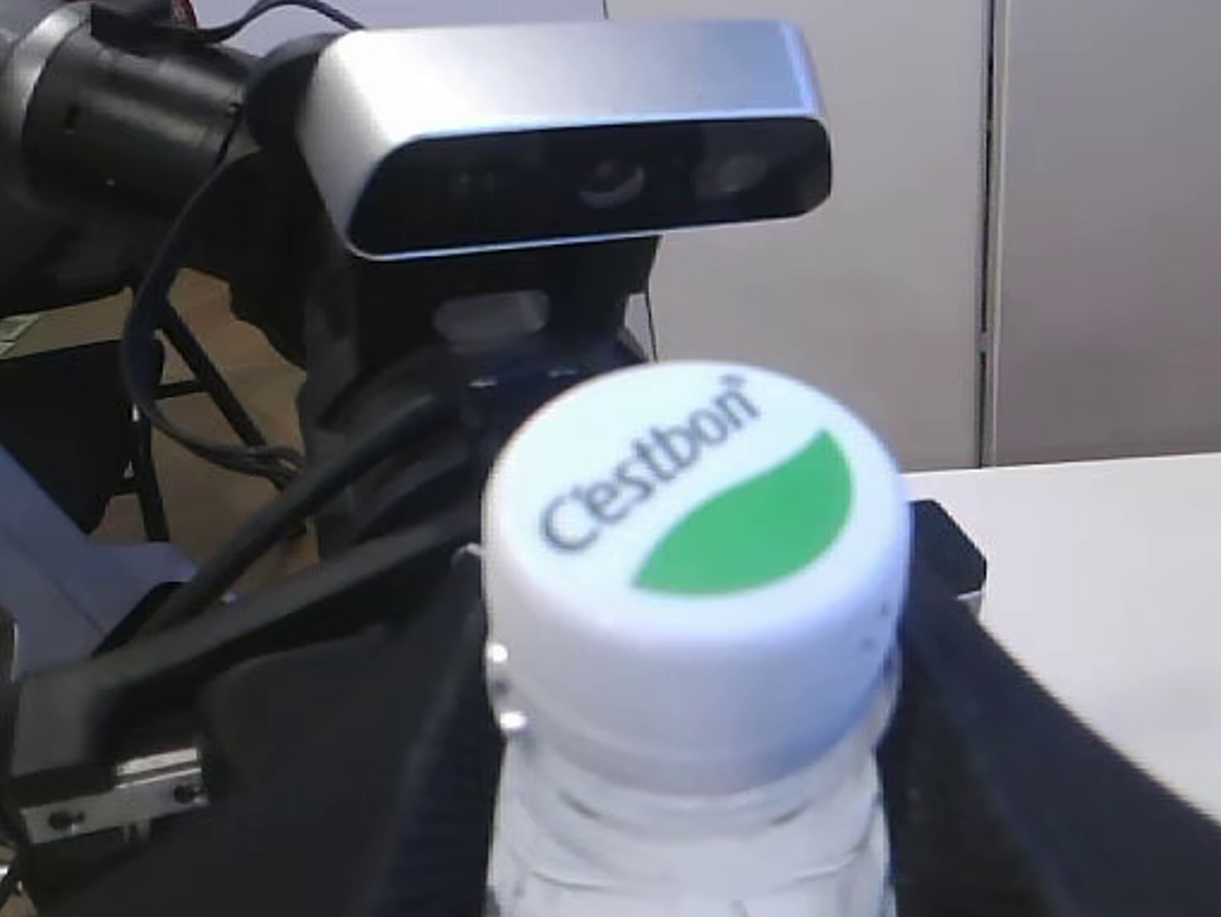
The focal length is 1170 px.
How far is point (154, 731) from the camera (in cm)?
18.7
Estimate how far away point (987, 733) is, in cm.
8.3
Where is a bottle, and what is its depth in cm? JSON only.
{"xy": [697, 520], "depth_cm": 9.4}
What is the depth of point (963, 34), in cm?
114.3
